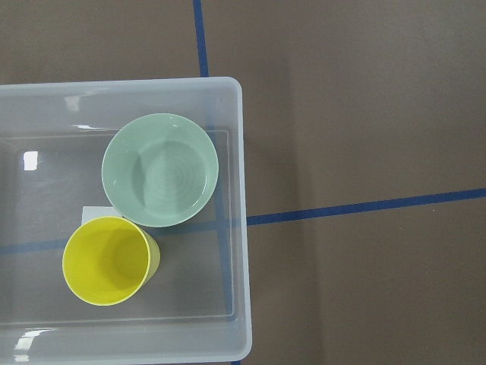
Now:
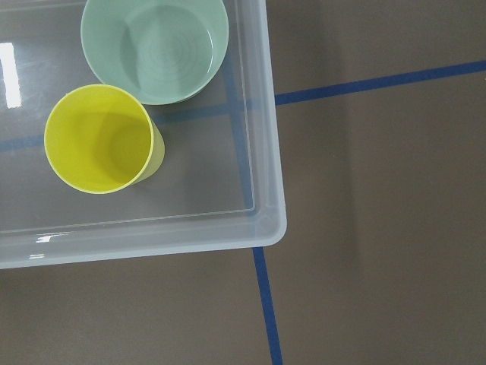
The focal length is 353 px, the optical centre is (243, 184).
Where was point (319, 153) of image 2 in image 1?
[291, 267]
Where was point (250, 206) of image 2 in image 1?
[230, 311]
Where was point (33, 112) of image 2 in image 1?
[54, 221]
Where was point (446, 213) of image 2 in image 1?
[402, 326]
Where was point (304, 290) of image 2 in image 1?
out of view
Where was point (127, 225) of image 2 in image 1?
[122, 324]
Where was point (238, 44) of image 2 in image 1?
[228, 173]
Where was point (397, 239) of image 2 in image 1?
[359, 348]
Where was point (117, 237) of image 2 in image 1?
[112, 336]
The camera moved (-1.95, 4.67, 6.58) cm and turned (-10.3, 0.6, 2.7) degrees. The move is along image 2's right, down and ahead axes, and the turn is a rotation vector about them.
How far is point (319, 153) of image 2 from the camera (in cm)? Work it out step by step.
Same point in image 1: (291, 267)
Lens distortion: small
With the camera's turn undone = (291, 267) rotated by (10.3, -0.6, -2.7) degrees = (288, 200)
Parallax in y = 200 - 153 = 47 px
Pixels from centre = 200 - 184 = 16 px
Depth = (focal length * move down - pixels from centre * move ahead) / parallax = (353 * 4.67 - 16 * 6.58) / 47 = (1648.51 - 105.28) / 47 = 1543.23 / 47 = 32.8 cm
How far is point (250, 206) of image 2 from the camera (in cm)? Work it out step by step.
Same point in image 1: (230, 311)
Lens distortion: small
With the camera's turn undone = (230, 311) rotated by (10.3, -0.6, -2.7) degrees = (231, 244)
Parallax in y = 244 - 206 = 38 px
Pixels from centre = 244 - 184 = 60 px
Depth = (focal length * move down - pixels from centre * move ahead) / parallax = (353 * 4.67 - 60 * 6.58) / 38 = (1648.51 - 394.8) / 38 = 1253.71 / 38 = 33.0 cm
